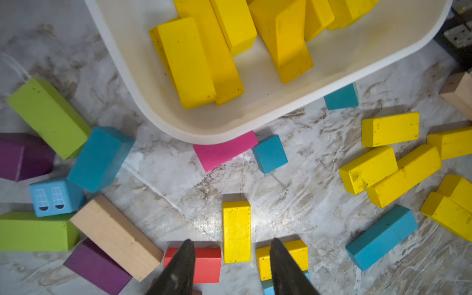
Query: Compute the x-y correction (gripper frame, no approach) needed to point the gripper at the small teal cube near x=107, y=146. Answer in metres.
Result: 0.105 metres left, then 0.030 metres up.
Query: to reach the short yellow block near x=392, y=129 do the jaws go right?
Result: Yep.
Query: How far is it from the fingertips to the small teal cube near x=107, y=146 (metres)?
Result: Approximately 0.126 metres.
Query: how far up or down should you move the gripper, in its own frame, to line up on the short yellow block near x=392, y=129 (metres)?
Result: 0.027 metres up.
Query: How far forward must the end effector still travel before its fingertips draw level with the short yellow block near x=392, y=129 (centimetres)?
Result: Approximately 11.6 centimetres.
